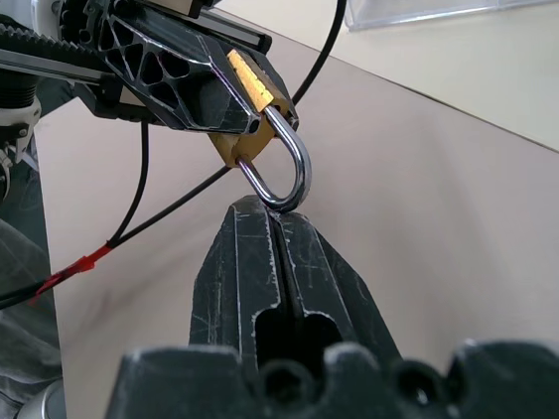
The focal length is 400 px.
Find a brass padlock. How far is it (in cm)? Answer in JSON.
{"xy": [256, 105], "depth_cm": 9.0}
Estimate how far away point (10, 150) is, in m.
0.26
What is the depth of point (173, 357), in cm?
4.9
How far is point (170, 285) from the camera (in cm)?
28.9
